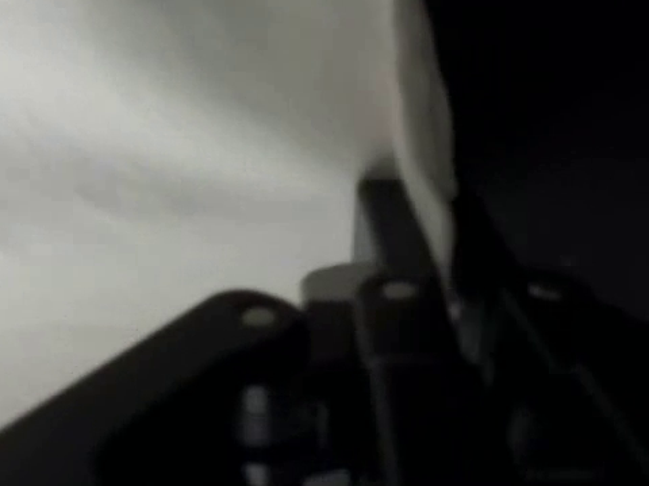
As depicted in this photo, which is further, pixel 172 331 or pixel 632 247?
pixel 632 247

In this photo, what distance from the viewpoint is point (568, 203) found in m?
0.175

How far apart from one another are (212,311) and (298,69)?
0.173 ft

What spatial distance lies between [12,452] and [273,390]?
1.34 inches

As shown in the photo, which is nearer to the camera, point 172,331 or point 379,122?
point 172,331

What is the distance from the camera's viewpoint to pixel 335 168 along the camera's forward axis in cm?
16.6

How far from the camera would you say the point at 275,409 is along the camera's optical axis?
0.122m

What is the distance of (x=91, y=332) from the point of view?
0.576 feet

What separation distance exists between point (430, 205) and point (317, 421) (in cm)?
5.0

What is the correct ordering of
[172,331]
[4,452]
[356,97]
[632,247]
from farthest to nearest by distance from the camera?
[632,247]
[356,97]
[172,331]
[4,452]

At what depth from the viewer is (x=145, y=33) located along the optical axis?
0.151 meters

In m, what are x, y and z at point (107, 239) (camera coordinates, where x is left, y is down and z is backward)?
(0.037, -0.001, -0.168)

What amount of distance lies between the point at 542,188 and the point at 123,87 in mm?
73

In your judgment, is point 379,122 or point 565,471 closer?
point 565,471

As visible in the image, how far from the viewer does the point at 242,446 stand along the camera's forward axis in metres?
0.123

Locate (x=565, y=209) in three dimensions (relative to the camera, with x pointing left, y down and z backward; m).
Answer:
(-0.041, -0.006, -0.176)

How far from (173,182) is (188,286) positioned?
0.020 meters

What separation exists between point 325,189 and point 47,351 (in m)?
0.058

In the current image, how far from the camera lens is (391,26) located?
0.506ft

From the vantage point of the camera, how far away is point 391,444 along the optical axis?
0.309 feet

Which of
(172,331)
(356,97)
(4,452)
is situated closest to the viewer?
(4,452)

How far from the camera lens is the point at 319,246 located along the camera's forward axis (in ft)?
0.571

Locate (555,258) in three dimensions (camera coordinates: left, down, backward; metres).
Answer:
(-0.040, 0.002, -0.181)
